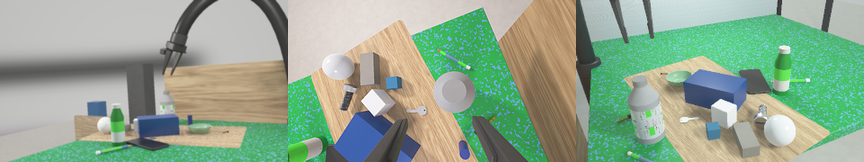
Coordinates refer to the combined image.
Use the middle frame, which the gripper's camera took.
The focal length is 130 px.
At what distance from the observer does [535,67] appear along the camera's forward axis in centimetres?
47.1

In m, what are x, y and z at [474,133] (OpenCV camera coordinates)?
(0.098, 0.120, 0.291)

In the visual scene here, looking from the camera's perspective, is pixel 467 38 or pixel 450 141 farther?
pixel 467 38

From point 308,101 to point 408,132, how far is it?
1.030 ft

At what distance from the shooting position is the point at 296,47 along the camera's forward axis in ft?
4.47

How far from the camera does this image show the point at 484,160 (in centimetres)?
28.2

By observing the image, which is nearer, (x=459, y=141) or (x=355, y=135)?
(x=355, y=135)

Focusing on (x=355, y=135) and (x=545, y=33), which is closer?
(x=355, y=135)

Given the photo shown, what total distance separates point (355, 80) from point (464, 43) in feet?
1.01

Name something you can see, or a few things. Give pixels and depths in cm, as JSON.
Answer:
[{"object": "cylinder", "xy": [464, 149], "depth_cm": 24.6}, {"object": "bottle", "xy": [454, 92], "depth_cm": 16.0}, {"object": "block", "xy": [394, 82], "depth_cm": 30.4}, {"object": "key", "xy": [419, 110], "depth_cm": 31.3}, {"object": "box", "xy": [368, 136], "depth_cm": 25.8}, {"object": "pencil", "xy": [454, 59], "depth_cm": 30.9}]

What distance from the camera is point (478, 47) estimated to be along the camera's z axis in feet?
1.02

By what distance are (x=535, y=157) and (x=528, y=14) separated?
1.377 ft

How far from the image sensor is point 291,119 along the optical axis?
1.227ft

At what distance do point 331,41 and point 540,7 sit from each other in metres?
1.64

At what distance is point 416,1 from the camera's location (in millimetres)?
1193

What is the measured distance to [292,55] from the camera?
135.9 centimetres

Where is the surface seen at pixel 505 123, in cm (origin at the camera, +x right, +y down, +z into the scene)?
(16.3, 9.4, 28.3)

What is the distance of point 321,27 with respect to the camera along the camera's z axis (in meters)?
1.34
